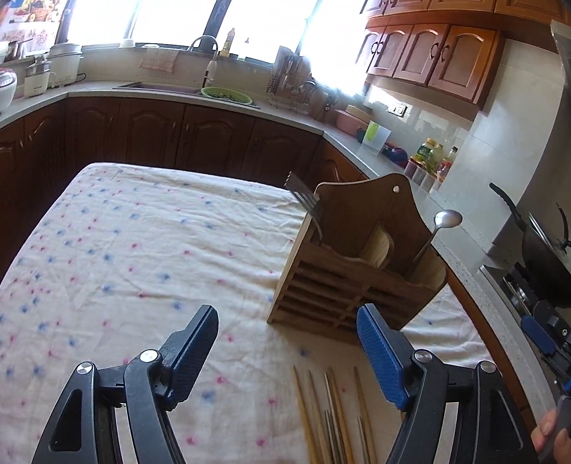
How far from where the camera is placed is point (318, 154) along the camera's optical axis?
1.224 m

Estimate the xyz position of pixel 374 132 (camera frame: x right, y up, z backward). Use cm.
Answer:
(45.2, 50.9, -111.6)

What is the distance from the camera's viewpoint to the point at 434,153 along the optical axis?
1050mm

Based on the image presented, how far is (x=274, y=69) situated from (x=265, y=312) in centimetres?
149.5

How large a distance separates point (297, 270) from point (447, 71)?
116.5cm

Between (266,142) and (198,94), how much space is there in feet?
1.596

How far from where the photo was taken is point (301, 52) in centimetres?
149.5

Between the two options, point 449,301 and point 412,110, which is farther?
point 412,110

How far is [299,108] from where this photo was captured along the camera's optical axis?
1462 millimetres

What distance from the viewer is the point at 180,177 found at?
1.377ft

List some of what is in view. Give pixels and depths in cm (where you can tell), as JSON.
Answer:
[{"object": "cloth-covered table", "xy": [138, 261], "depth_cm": 24.9}, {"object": "wooden utensil holder", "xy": [357, 269], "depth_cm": 19.8}, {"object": "wok", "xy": [547, 257]}, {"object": "sink", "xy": [158, 87]}, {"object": "spoon", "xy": [443, 223], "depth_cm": 23.1}, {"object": "fork", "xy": [305, 200], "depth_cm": 17.4}]

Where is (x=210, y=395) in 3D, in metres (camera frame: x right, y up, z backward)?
(-0.063, -0.137, -0.166)

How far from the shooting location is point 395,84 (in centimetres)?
124.3

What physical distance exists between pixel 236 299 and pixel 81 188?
0.333 m

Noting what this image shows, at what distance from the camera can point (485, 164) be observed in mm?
646

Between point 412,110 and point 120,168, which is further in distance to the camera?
point 412,110

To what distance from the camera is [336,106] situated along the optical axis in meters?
1.526

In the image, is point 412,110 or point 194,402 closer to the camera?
point 194,402
